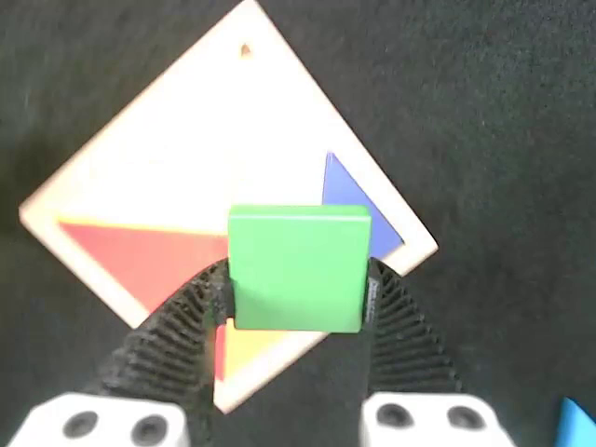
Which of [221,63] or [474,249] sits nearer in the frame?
[221,63]

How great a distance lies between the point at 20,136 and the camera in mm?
168

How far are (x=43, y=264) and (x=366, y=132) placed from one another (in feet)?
0.486

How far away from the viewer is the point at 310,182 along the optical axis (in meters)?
0.177

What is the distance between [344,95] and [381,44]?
2.4 centimetres

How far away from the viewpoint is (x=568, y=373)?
0.210 meters

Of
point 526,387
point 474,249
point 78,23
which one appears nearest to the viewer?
point 78,23

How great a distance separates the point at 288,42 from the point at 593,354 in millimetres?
207

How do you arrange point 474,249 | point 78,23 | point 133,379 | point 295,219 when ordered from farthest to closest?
1. point 474,249
2. point 78,23
3. point 295,219
4. point 133,379

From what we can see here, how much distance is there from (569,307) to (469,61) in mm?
124

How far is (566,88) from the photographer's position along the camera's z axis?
0.572 ft

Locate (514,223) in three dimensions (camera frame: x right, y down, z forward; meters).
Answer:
(0.098, 0.003, 0.188)

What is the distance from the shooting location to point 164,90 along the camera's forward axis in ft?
0.537

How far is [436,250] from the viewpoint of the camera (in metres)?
0.189

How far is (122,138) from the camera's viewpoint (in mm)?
167

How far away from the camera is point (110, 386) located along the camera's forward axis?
8.3cm

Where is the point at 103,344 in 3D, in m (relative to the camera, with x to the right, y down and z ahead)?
(-0.086, 0.058, 0.193)

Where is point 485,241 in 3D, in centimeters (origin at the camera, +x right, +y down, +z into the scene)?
(8.6, 1.1, 18.9)

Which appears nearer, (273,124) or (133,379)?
(133,379)

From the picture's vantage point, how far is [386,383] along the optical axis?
0.087 meters

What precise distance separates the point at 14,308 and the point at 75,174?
0.070 meters
